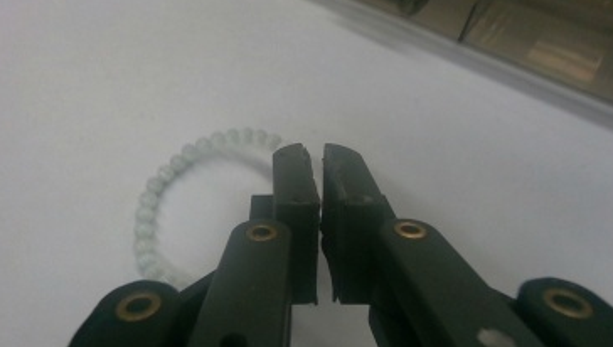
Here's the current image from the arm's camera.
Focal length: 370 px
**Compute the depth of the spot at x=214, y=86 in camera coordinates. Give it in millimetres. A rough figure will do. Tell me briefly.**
Approximately 157 mm.

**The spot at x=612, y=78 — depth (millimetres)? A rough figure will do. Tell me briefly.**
Somewhere near 143 mm.

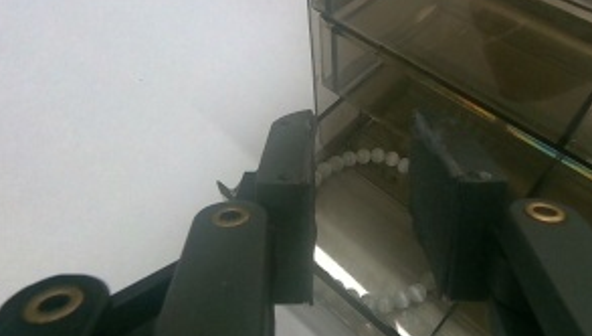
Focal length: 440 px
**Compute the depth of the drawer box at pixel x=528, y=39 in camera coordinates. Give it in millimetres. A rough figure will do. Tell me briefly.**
Approximately 87 mm.

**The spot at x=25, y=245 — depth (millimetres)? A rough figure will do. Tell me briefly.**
Somewhere near 178 mm.

